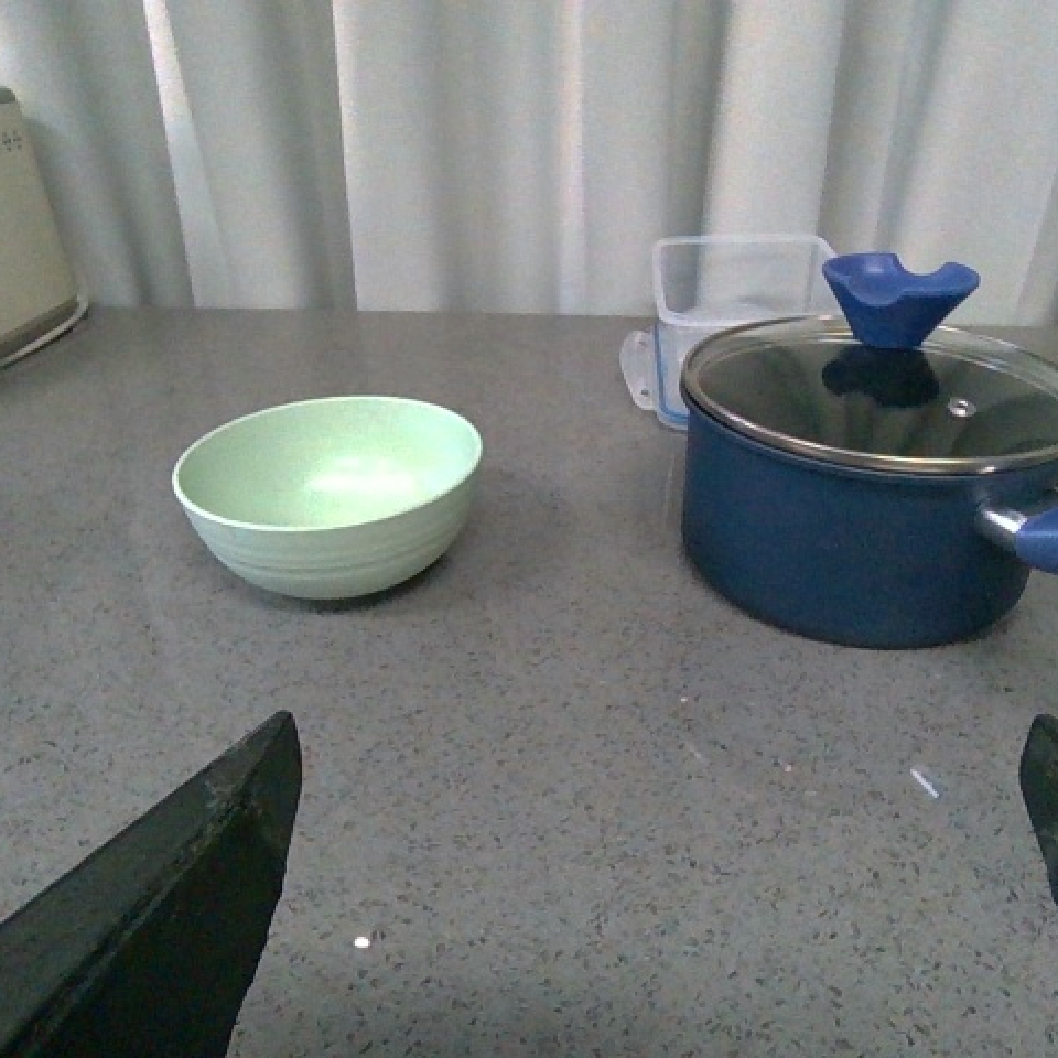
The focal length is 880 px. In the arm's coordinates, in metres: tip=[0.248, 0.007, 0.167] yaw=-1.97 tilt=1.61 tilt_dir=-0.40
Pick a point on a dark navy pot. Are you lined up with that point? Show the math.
Dark navy pot: at (884, 488)
Where the gripper would land if lowered vertically: below the image
Error right in the image ~ 0.103 m
Error up in the image ~ 0.214 m
Image right, in the arm's axes = (cos(yaw), sin(yaw)) = (cos(-1.97), sin(-1.97)) = (-0.389, -0.921)
Image up, in the arm's axes = (-sin(yaw), cos(yaw)) = (0.921, -0.389)
Move = error right * image right + error up * image up = 0.103 * (-0.389, -0.921) + 0.214 * (0.921, -0.389) = (0.157, -0.178) m
New position = tip + move = (0.248, 0.007) + (0.157, -0.178) = (0.405, -0.171) m
Length of the move = sqrt(0.157**2 + (-0.178)**2) = 0.237 m
Lined up (within 0.02 m)? 0.237 >= 0.02, so no
